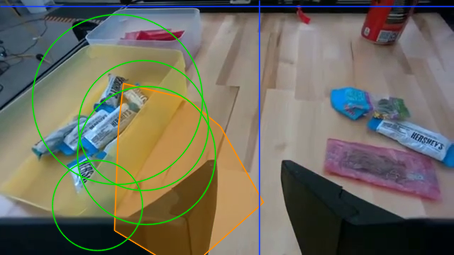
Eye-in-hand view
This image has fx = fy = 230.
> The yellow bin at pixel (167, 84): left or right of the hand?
The yellow bin at pixel (167, 84) lies to the gripper's left.
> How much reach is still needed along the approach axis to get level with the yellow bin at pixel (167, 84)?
Along the gripper's pointing direction, the yellow bin at pixel (167, 84) lies ahead of the fingertips by 8.2 in.
